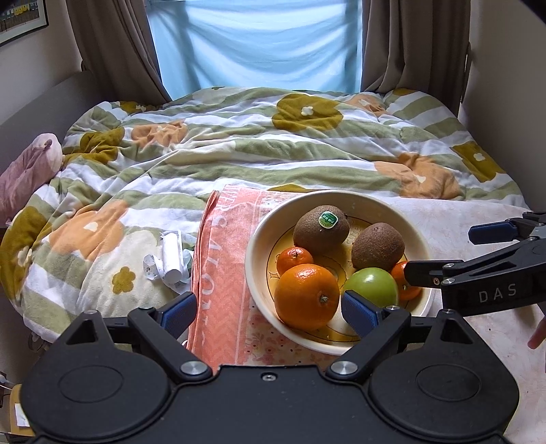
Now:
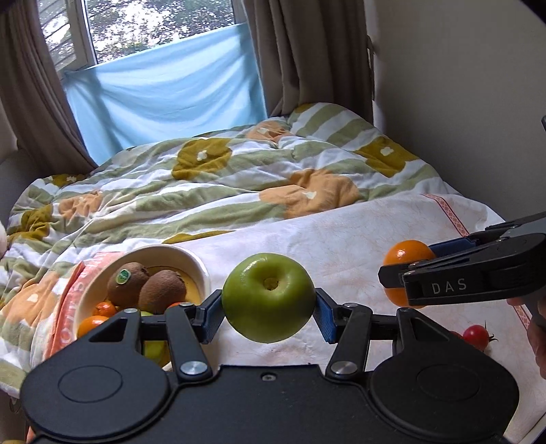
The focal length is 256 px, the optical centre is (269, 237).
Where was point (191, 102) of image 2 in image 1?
[285, 57]
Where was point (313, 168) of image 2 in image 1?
[419, 153]
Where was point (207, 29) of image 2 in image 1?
out of view
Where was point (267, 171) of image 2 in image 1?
[378, 144]
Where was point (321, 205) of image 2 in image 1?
[432, 191]
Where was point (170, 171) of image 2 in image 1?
[269, 118]
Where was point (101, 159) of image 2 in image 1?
[176, 94]
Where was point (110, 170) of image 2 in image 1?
[191, 106]
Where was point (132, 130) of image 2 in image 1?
[215, 71]
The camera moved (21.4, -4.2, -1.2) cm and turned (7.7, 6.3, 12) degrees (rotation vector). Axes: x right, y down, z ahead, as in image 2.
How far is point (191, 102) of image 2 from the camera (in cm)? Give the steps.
In image 1: (285, 57)
Lens distortion: too large to triangulate
Depth by eye ≈ 127.1 cm
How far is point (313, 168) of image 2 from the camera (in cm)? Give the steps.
In image 1: (419, 153)
Lens distortion: too large to triangulate
Depth by eye ≈ 80.3 cm
